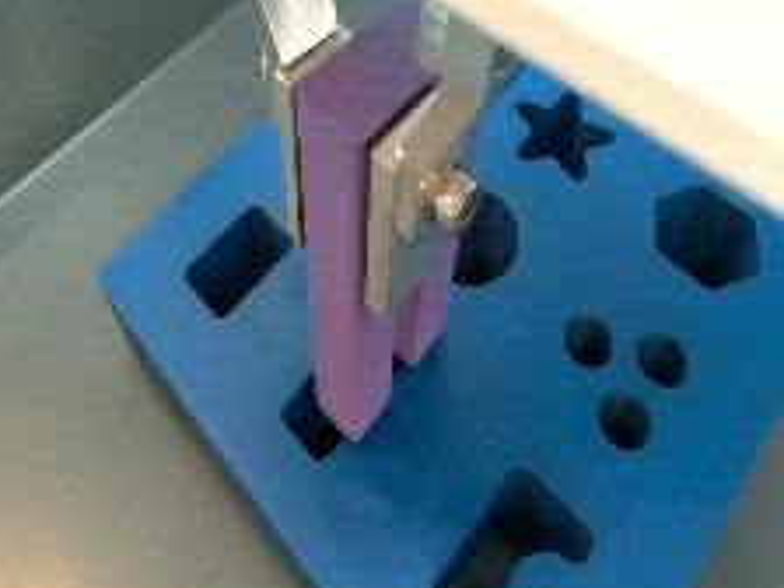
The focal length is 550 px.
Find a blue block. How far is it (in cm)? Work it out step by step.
Pixel: (537, 505)
Edges: (286, 556), (767, 217)
Span in the image = √((767 − 286)² + (556 − 217)²) = 588 px
Physical span ≈ 21.8 cm
Distance from the camera = focal length × physical span ÷ span in the image = 550 × 21.8 ÷ 588 = 20.4 cm
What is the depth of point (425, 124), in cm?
10.9
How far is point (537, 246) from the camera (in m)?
0.226
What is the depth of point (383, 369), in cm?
18.0
